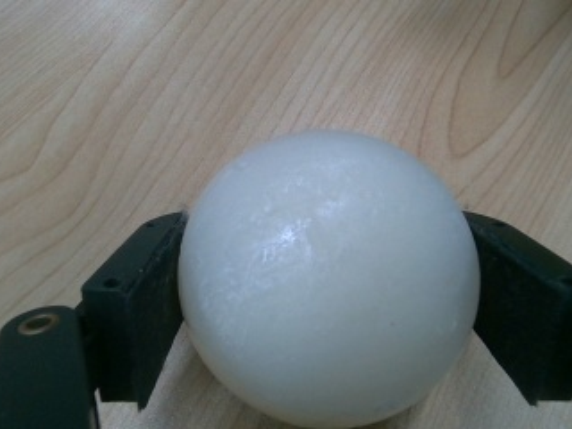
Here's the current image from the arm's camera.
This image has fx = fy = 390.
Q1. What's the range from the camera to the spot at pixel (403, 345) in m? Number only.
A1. 0.067

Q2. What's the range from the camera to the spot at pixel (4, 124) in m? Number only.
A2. 0.135

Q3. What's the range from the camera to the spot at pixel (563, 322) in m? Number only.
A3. 0.065

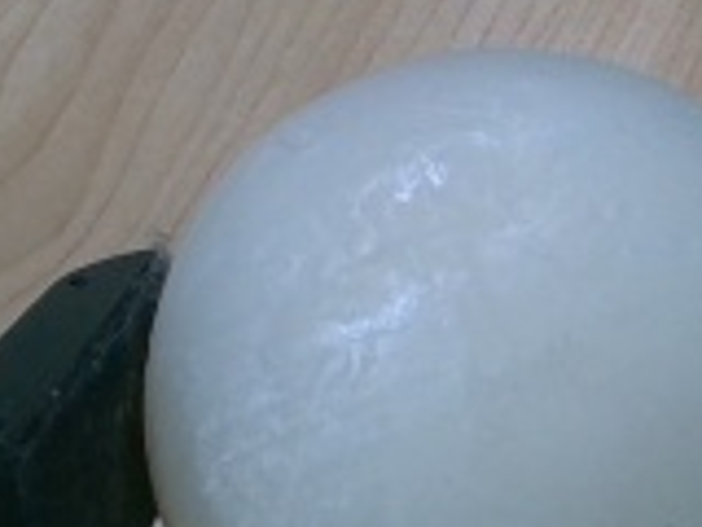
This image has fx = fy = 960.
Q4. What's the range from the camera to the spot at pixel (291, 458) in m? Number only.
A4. 0.071

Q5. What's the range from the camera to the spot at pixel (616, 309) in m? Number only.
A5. 0.070

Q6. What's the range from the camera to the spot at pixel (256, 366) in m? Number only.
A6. 0.074

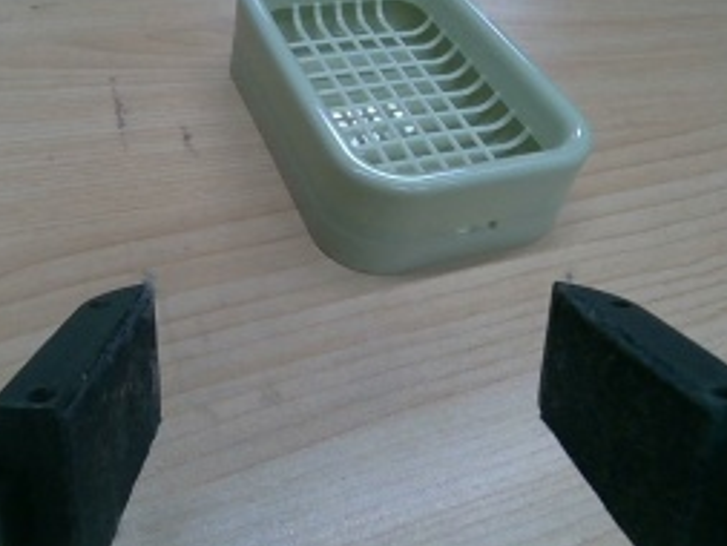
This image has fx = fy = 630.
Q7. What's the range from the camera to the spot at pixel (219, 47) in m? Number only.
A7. 0.245

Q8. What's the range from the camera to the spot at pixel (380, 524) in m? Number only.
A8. 0.141

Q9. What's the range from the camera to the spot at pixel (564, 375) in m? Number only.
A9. 0.100

